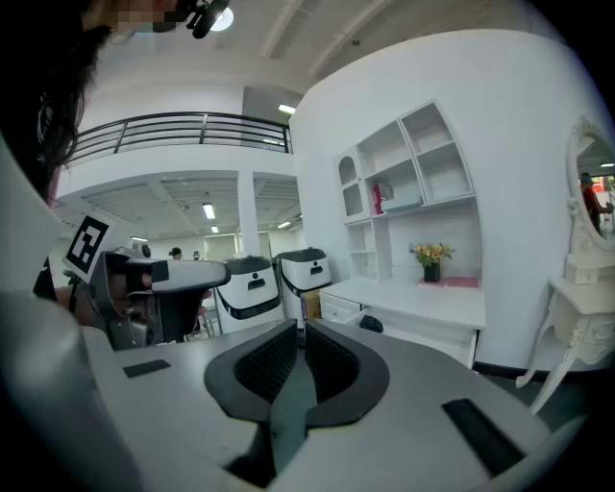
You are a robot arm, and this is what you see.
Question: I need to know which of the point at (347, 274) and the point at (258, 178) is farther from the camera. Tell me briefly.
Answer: The point at (258, 178) sits farther back.

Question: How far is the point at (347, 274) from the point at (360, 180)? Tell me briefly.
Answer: The distance is about 3 feet.

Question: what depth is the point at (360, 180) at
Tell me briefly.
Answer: I'd estimate 3 feet.

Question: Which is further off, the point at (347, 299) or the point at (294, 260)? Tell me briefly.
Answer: The point at (294, 260) is farther.

